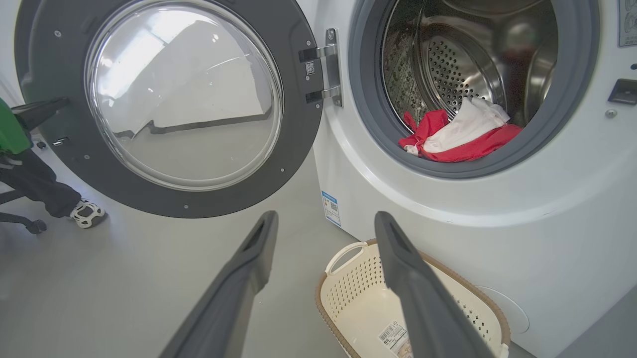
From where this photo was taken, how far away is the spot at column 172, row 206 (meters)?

0.40

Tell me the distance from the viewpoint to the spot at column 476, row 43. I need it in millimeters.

526

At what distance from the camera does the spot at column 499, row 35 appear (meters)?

0.49

